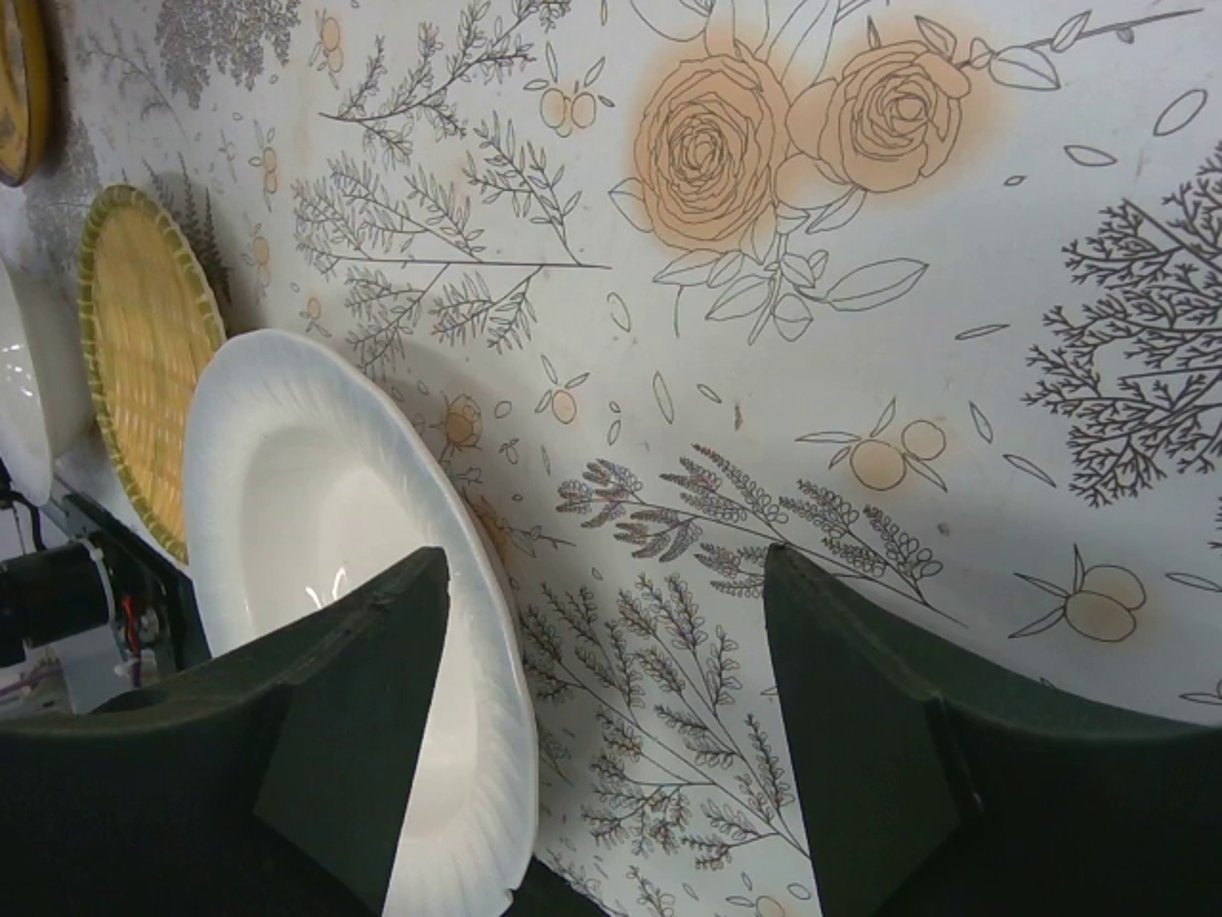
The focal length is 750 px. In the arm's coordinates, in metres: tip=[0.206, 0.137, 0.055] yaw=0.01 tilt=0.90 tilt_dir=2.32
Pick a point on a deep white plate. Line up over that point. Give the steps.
Deep white plate: at (321, 507)
Going straight down, the gripper lands at: (726, 511)
Gap right in the picture: about -0.169 m
Gap up in the picture: about -0.030 m
Picture right, in the arm's axes = (cos(yaw), sin(yaw)) = (cos(0.01), sin(0.01)) = (1.000, 0.010)
Picture up, in the arm's axes = (-sin(yaw), cos(yaw)) = (-0.010, 1.000)
Move = gap right * picture right + gap up * picture up = -0.169 * (1.000, 0.010) + (-0.030) * (-0.010, 1.000) = (-0.169, -0.032) m
Goal = tip + move = (0.206, 0.137) + (-0.169, -0.032) = (0.037, 0.105) m
Distance to move = sqrt((-0.169)^2 + (-0.032)^2) = 0.172 m
Lined up before moving (within 0.02 m)? 0.172 >= 0.02, so no
